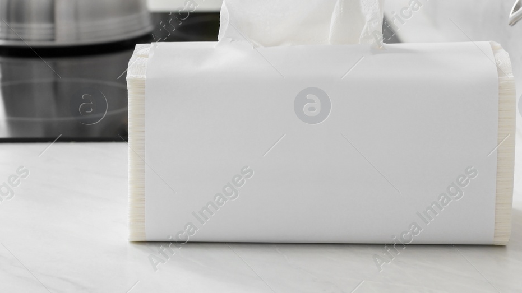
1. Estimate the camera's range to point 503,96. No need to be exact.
It's 79 cm away.
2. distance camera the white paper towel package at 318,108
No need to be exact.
It's 80 cm away.
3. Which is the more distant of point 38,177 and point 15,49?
Point 15,49 is farther.
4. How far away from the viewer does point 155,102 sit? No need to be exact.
The camera is 80 cm from point 155,102.
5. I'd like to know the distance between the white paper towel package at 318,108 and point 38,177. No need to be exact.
The distance is about 21 cm.
